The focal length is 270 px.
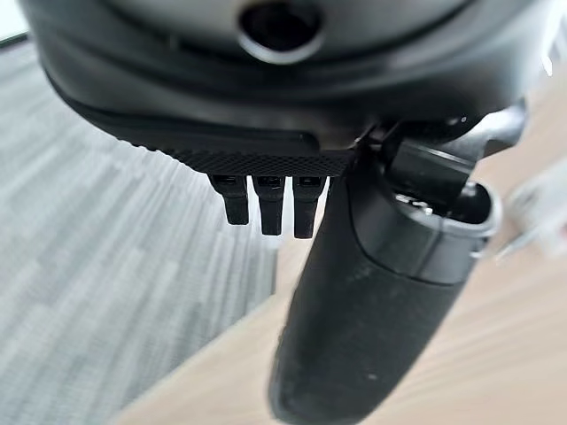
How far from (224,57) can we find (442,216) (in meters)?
0.059

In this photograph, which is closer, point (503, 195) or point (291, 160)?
point (291, 160)

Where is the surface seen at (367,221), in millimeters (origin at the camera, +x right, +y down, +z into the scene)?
(18, 0, 69)

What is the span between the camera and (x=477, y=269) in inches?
11.37

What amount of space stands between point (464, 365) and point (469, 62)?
1.002 ft

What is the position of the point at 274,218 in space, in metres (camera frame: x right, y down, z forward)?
(-0.013, -0.003, 0.160)

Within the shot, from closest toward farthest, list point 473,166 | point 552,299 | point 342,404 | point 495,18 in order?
point 495,18, point 473,166, point 342,404, point 552,299

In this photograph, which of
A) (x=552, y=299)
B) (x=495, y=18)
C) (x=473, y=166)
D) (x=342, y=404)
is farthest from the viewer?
(x=552, y=299)

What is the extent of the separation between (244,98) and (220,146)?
0.016 metres

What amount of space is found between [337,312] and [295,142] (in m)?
0.049

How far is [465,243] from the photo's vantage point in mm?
63

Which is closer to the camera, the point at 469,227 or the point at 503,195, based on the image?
the point at 469,227

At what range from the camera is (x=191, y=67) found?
4.8 cm

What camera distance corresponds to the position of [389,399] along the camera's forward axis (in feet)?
0.998

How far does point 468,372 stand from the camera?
257mm

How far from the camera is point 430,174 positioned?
62 millimetres

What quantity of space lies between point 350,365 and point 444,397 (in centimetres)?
25.5

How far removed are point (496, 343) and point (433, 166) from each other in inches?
10.80

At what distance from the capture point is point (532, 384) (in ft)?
0.715

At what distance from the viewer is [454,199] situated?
2.57 inches

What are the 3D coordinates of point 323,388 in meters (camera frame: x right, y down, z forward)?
(0.009, 0.055, 0.089)

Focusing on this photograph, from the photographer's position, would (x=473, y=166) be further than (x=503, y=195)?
No

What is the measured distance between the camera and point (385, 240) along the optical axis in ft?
0.218
